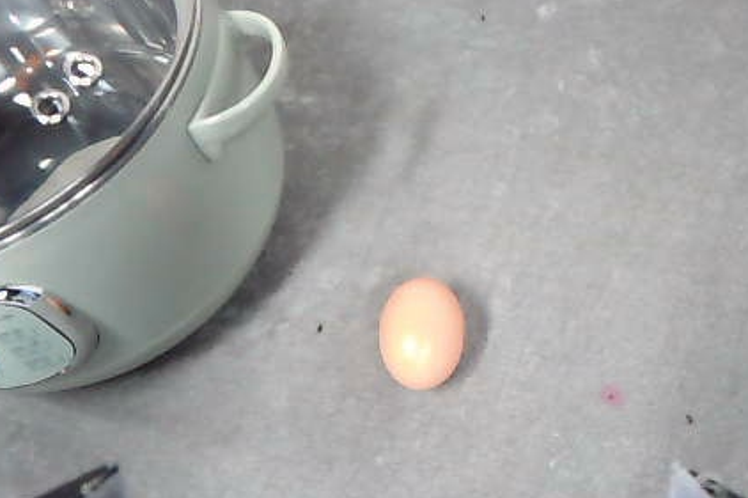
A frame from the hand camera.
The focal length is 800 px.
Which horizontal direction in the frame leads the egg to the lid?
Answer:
left
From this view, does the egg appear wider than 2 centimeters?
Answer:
yes
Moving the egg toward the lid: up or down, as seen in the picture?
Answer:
up
